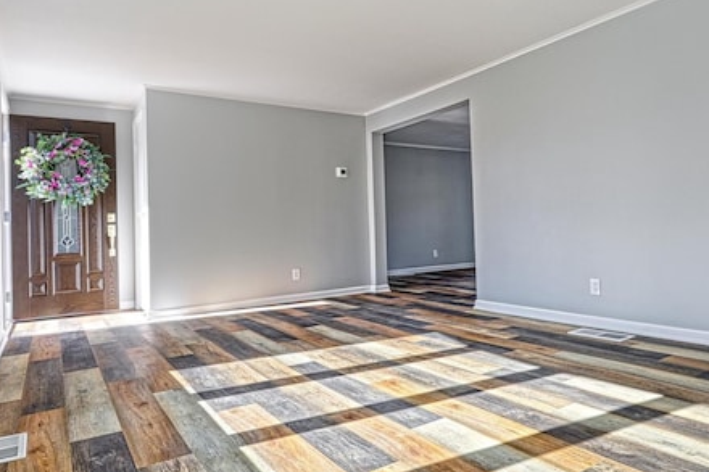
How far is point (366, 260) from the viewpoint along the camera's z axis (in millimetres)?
6449

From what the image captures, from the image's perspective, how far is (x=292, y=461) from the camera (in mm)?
1854

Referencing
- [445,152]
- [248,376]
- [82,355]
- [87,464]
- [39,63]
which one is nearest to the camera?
[87,464]

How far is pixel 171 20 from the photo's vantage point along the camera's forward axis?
3515mm

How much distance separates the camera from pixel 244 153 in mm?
5594

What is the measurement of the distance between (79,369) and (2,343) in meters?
1.24

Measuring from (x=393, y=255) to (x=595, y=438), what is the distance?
6742 mm

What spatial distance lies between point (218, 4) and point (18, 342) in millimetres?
3136

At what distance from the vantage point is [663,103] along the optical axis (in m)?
3.15

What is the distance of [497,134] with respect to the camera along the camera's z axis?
4.44 metres

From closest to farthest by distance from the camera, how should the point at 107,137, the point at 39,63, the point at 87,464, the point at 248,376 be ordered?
the point at 87,464, the point at 248,376, the point at 39,63, the point at 107,137

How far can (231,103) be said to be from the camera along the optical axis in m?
5.55

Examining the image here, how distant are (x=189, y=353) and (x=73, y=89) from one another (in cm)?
326

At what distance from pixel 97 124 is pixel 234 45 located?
2621 mm

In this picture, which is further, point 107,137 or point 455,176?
point 455,176

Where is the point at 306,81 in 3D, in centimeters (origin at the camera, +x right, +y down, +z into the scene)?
(-45, -153, 497)

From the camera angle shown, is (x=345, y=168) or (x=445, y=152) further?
(x=445, y=152)

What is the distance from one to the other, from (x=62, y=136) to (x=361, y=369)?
442 cm

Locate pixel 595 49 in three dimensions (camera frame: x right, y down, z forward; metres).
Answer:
(1.79, -1.39, 3.55)

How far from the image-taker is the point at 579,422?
2.00m

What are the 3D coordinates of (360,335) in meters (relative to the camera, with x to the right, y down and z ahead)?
(0.06, 0.76, 3.90)

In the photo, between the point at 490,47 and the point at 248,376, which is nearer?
the point at 248,376

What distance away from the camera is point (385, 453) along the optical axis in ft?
6.12
